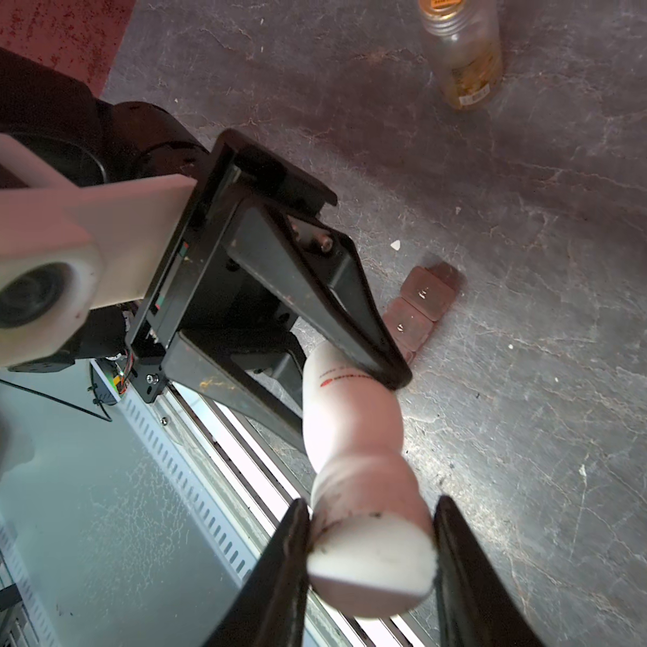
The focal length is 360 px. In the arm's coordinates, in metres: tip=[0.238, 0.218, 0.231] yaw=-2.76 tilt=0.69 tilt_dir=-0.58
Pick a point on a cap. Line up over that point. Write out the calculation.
Cap: at (372, 564)
Spot straight below the gripper: (361, 522)
Gap right in the picture ≈ 0.008 m
Gap up in the picture ≈ -0.003 m
Picture right, in the arm's axes = (cos(yaw), sin(yaw)) = (cos(-2.76), sin(-2.76)) = (-0.928, -0.372)
Picture up, in the arm's axes = (-sin(yaw), cos(yaw)) = (0.372, -0.928)
Move = gap right * picture right + gap up * picture up = 0.008 * (-0.928, -0.372) + (-0.003) * (0.372, -0.928) = (-0.009, 0.000) m
Goal = tip + move = (0.238, 0.218) + (-0.009, 0.000) = (0.229, 0.218) m
Length of the move = sqrt((-0.009)^2 + 0.000^2) = 0.009 m
Lined up before the move (within 0.02 m)? 0.009 < 0.02, so yes
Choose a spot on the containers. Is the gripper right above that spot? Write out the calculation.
Containers: at (426, 303)
Spot straight below the gripper: (361, 522)
Gap right in the picture ≈ -0.034 m (as if seen from straight overhead; perspective puts the point's pixel right of the landing spot)
Gap up in the picture ≈ 0.074 m
Picture right, in the arm's axes = (cos(yaw), sin(yaw)) = (cos(-2.76), sin(-2.76)) = (-0.928, -0.372)
Picture up, in the arm's axes = (-sin(yaw), cos(yaw)) = (0.372, -0.928)
Move = gap right * picture right + gap up * picture up = -0.034 * (-0.928, -0.372) + 0.074 * (0.372, -0.928) = (0.059, -0.056) m
Goal = tip + move = (0.238, 0.218) + (0.059, -0.056) = (0.297, 0.162) m
Length of the move = sqrt(0.059^2 + (-0.056)^2) = 0.081 m
Lined up (within 0.02 m)? 0.081 >= 0.02, so no
